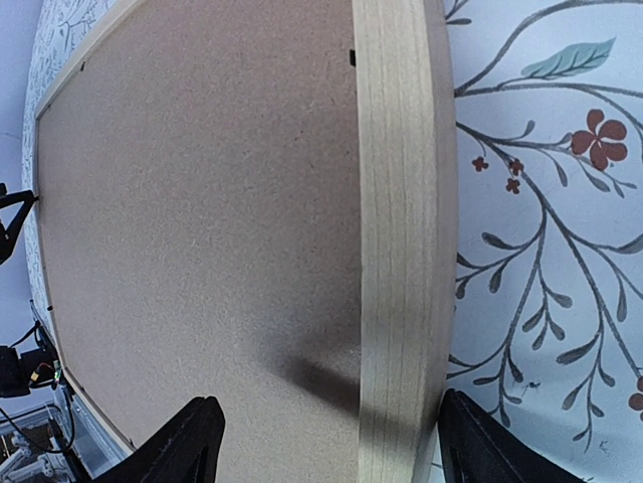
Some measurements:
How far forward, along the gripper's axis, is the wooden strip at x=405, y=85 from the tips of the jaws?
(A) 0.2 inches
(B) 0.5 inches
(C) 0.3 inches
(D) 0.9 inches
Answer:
(D)
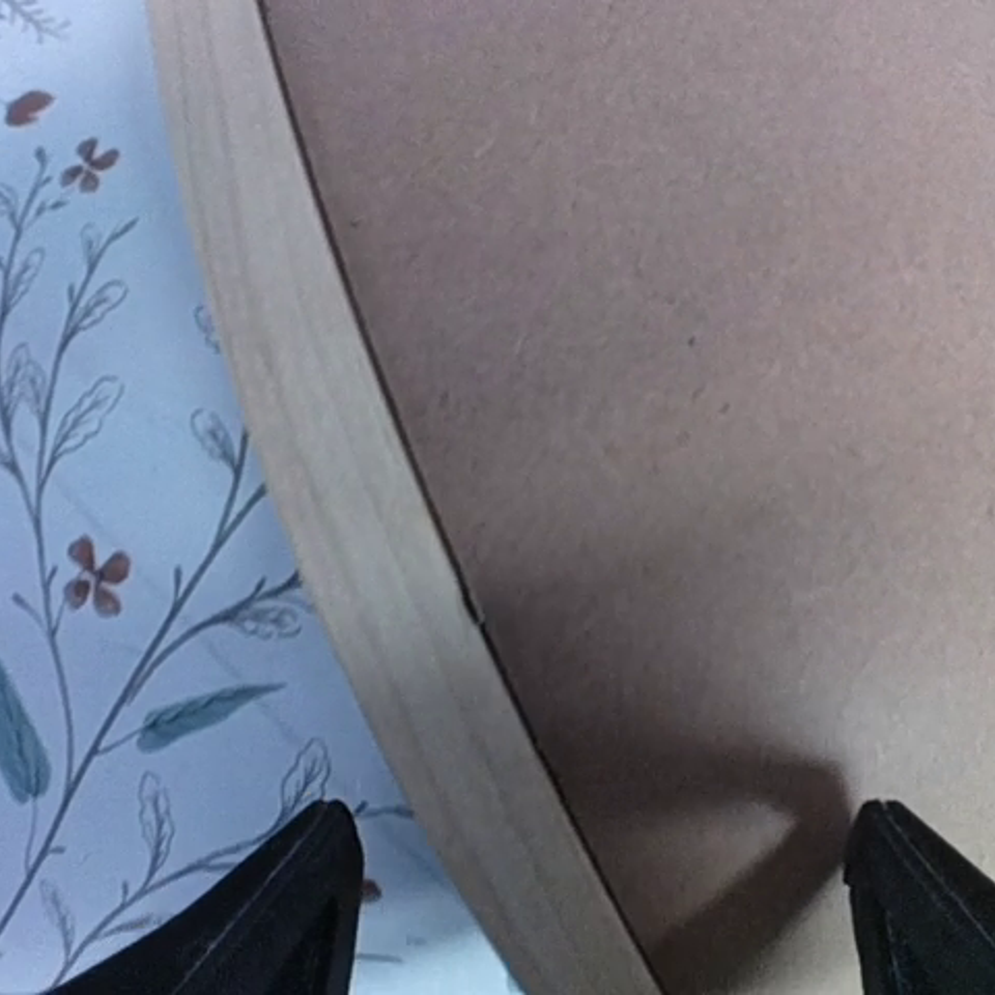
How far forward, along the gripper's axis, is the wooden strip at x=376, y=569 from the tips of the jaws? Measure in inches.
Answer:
0.3 inches
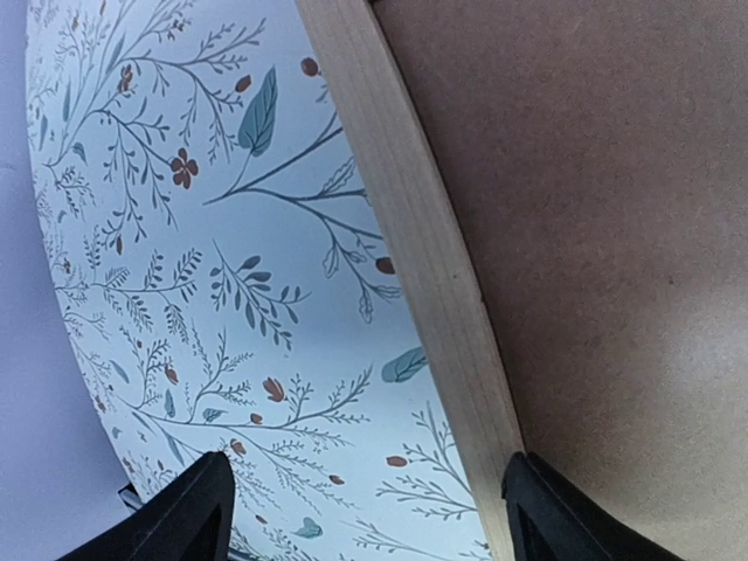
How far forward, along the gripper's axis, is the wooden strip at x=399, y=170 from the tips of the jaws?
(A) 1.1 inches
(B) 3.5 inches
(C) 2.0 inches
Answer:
(A)
